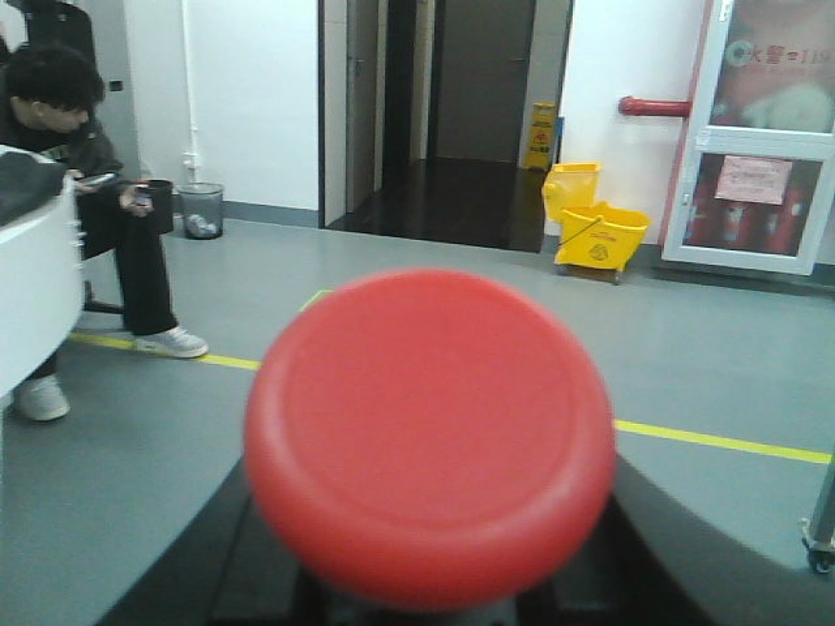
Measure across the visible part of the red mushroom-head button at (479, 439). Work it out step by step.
Actual size ≈ 4.1 cm
Edges: (244, 439), (613, 439)
Size in the image = 613 − 244 = 369 px
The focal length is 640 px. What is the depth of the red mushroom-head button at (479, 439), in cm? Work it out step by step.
Depth = focal length × actual size / size in the image = 640 × 4.1 / 369 = 7.1 cm
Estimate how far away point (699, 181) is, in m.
3.094
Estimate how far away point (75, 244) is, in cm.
121.4
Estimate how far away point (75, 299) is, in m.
1.231
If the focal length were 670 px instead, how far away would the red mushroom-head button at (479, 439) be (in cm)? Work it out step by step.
Depth = focal length × actual size / size in the image = 670 × 4.1 / 369 = 7.4 cm
